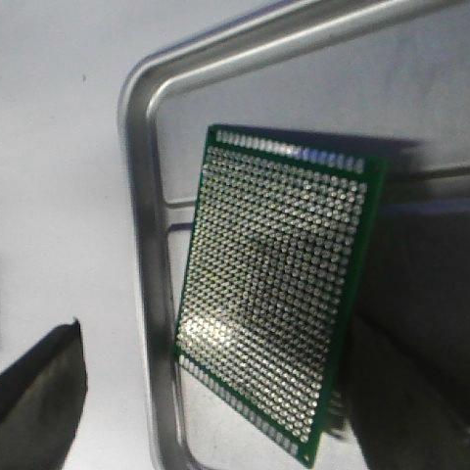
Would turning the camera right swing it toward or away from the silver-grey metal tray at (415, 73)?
toward
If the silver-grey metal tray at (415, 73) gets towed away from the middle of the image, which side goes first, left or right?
right
